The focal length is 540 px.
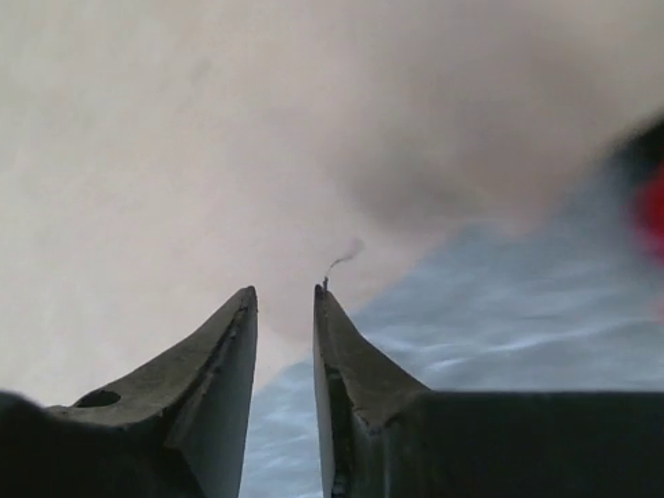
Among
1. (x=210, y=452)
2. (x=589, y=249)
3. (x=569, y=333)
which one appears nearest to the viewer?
(x=210, y=452)

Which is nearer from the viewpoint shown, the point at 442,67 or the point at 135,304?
the point at 442,67

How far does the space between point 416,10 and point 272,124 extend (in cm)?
6.0

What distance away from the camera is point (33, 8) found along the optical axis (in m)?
0.153

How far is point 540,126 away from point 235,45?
0.378ft

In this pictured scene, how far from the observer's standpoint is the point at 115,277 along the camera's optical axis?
219 mm

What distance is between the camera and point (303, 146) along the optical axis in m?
0.194

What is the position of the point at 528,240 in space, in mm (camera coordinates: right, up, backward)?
(85, 4, -237)

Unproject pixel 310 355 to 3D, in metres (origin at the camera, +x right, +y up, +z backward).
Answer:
(-0.011, -0.052, -0.265)

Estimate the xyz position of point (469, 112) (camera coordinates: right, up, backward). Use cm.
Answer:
(4.9, 4.9, -19.4)

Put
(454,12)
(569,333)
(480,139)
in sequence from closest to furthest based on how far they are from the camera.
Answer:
(454,12) < (480,139) < (569,333)

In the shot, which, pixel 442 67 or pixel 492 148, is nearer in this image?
pixel 442 67

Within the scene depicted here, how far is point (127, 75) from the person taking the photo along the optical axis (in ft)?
0.554

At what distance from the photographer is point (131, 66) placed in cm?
16.7

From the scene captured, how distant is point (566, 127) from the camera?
204mm

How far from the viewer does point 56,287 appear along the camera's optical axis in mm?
218

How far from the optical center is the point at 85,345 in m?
0.242

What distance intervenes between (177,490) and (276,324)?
0.589ft

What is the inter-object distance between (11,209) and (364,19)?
145 mm

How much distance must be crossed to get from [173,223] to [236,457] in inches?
4.24

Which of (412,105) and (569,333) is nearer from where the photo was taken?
(412,105)

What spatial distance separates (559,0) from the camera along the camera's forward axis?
0.174m

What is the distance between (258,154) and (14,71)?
83mm
